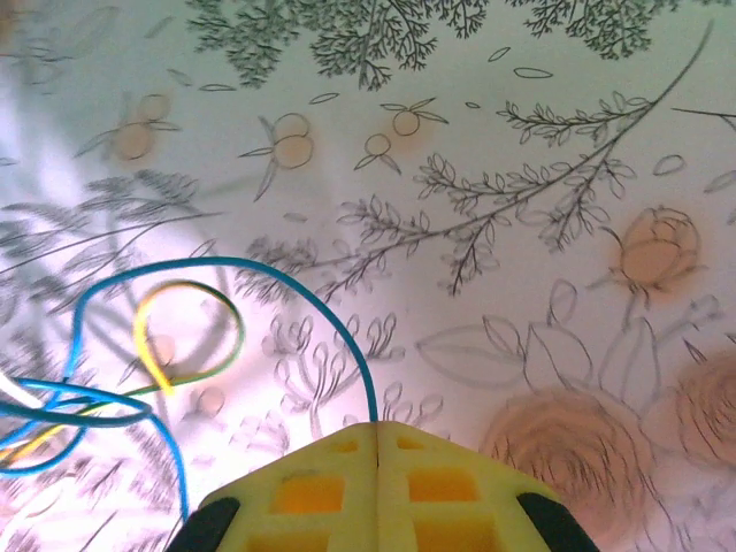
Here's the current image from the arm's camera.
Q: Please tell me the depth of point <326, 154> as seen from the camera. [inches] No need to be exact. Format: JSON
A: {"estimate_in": 5}
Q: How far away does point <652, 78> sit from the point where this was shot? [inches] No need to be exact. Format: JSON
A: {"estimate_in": 4}
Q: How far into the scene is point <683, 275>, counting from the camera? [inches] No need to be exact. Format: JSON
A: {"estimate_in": 4}
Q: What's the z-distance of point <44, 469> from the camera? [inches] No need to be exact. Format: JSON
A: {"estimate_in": 5}
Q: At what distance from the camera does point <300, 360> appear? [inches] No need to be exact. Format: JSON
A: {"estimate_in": 5}
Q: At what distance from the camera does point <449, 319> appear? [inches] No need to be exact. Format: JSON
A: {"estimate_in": 4}
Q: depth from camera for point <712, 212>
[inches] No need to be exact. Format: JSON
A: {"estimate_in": 4}
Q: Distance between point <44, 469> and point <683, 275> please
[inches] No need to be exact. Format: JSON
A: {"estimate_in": 7}
